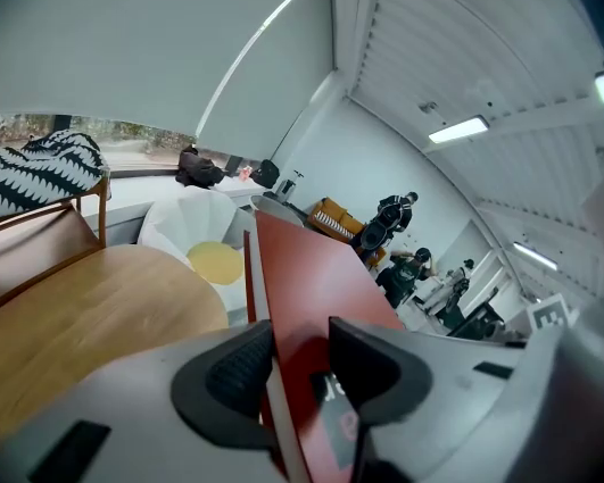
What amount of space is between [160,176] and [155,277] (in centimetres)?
98.8

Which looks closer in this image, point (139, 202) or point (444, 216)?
point (139, 202)

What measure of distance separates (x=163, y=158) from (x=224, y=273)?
103.8cm

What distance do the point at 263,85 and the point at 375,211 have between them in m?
3.232

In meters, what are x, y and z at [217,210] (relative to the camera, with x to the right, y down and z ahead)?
(-0.593, -0.215, 1.121)

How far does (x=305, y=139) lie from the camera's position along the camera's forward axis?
2.635m

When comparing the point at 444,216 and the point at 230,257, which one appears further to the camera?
the point at 444,216

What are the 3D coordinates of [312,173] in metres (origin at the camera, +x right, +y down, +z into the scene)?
(0.224, -1.463, 3.506)

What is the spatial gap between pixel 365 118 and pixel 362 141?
0.509m

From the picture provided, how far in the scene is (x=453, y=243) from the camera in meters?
3.509

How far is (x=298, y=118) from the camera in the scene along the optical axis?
235.4cm

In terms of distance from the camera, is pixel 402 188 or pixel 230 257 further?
pixel 402 188

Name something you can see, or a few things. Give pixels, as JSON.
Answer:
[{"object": "red book", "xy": [311, 277]}]

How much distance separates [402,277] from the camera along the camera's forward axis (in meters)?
2.260

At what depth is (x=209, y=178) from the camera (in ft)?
3.909

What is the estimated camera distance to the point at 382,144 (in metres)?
3.130

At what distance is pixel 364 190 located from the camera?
3.499 m

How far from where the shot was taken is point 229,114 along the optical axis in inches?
43.36
